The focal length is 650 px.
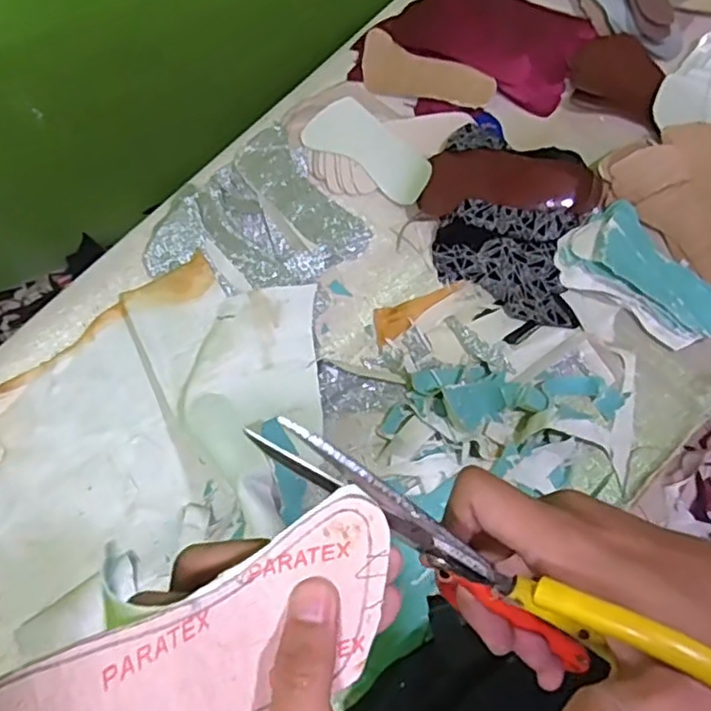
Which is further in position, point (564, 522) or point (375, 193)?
point (375, 193)

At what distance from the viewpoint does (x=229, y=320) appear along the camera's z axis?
0.682 meters

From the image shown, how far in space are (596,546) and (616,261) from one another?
0.531 metres

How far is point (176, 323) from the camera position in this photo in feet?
2.273

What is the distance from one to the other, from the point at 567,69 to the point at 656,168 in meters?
0.168

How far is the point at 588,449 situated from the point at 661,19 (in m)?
0.535

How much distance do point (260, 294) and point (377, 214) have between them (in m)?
0.171

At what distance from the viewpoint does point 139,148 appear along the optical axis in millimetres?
1387

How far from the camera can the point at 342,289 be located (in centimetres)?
73.2

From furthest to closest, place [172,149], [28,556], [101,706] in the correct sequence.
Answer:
[172,149], [28,556], [101,706]

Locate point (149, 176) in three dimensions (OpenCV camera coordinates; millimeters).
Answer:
(-457, -396, 1445)

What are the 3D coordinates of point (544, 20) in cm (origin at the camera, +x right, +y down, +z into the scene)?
(23.3, -41.1, 80.1)

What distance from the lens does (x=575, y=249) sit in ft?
2.377

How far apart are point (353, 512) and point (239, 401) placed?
0.418 m

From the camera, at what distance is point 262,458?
22.38 inches

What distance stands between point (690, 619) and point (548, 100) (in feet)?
2.302

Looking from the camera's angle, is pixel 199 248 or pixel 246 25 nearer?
pixel 199 248

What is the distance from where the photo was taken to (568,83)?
0.796m

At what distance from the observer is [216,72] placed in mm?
1347

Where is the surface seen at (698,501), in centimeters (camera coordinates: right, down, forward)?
(75.2, 32.0, 143.0)

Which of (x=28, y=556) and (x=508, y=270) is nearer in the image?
(x=28, y=556)

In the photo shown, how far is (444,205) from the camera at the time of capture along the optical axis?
73.4 centimetres

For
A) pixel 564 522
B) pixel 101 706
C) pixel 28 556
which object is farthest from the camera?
pixel 28 556
